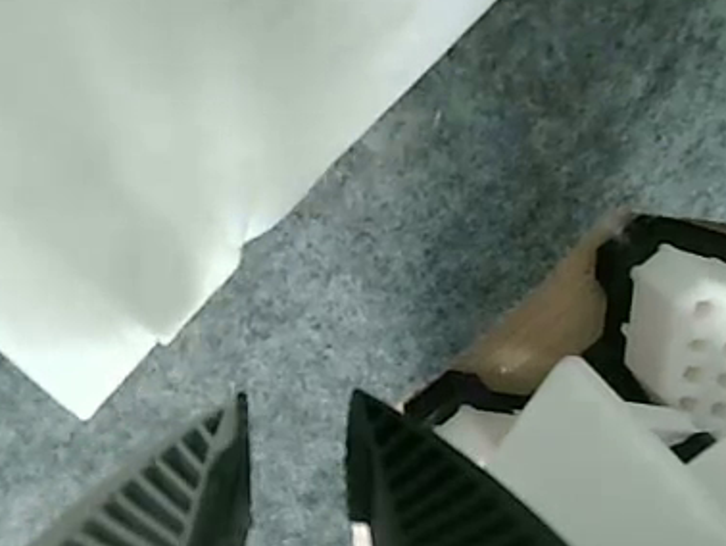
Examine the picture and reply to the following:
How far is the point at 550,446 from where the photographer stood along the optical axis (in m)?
0.16

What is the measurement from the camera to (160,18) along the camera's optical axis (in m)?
0.13

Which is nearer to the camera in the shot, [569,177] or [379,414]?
[379,414]

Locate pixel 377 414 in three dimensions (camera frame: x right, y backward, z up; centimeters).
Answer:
(0.2, -12.4, -2.0)

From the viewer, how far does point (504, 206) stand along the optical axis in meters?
0.17

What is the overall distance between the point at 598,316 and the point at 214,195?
10.3 centimetres

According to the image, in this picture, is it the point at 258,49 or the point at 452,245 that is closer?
the point at 258,49

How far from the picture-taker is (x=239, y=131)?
139mm

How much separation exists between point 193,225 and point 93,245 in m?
0.02

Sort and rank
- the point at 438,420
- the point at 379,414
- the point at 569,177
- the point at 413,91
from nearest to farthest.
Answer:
the point at 379,414
the point at 413,91
the point at 569,177
the point at 438,420

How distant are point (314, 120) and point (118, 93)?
0.104 feet

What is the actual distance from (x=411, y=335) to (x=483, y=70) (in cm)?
5.3

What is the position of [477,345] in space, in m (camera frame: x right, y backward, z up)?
(0.026, -0.195, -0.016)

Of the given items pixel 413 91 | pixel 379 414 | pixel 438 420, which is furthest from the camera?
pixel 438 420

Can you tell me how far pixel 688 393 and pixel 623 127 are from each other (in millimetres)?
63

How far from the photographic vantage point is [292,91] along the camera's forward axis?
0.456 ft

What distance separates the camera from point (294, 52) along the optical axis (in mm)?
136

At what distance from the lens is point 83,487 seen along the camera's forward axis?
167 mm

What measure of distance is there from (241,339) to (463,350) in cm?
4.8

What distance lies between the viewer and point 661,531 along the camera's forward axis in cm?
14.1

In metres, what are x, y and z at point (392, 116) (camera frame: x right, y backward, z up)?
(0.005, -0.149, 0.027)

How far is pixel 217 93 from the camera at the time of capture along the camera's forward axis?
13.5 cm
